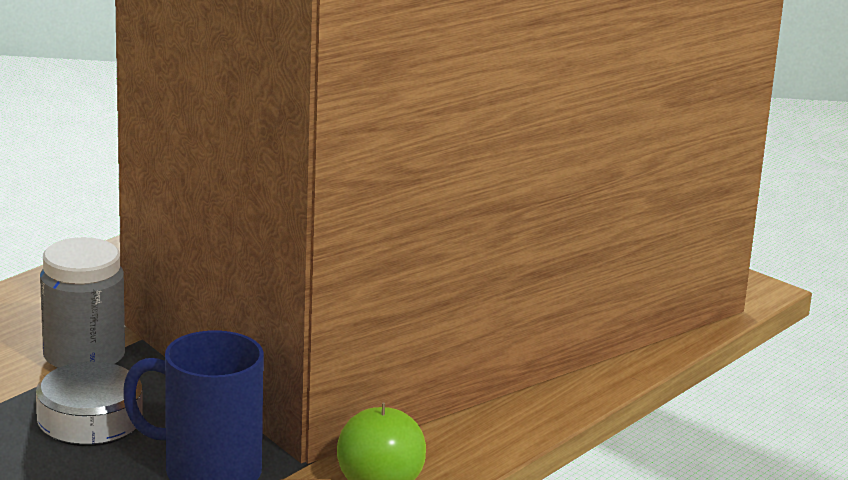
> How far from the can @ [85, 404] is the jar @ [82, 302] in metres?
0.11 m
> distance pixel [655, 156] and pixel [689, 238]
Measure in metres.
0.11 m
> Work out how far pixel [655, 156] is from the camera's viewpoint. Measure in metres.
1.74 m
